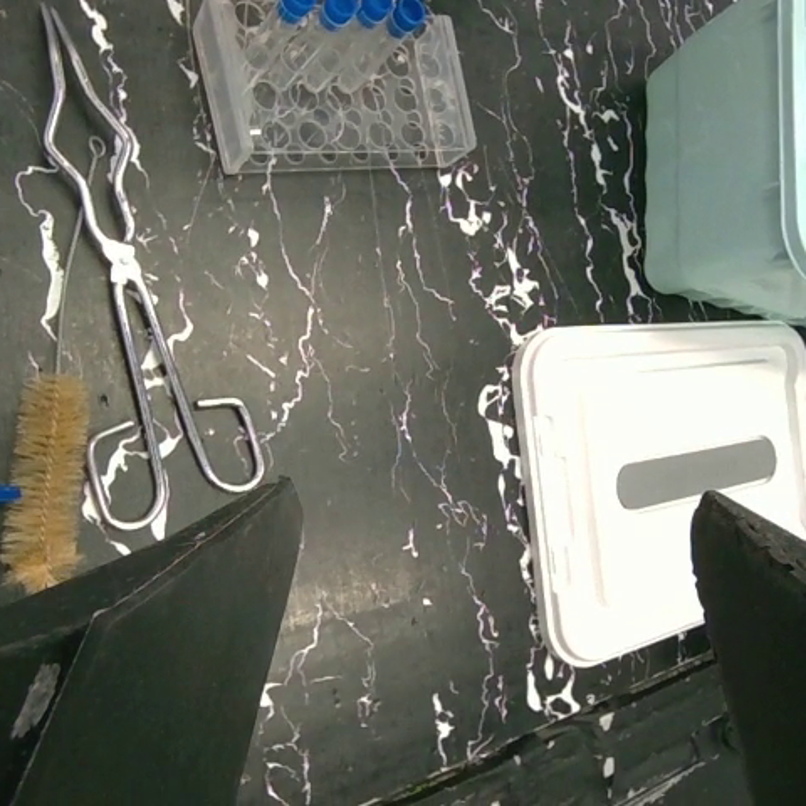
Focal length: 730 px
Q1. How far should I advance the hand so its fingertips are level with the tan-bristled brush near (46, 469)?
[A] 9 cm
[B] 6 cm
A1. A

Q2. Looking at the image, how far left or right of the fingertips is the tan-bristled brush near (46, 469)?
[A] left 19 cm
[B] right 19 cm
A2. A

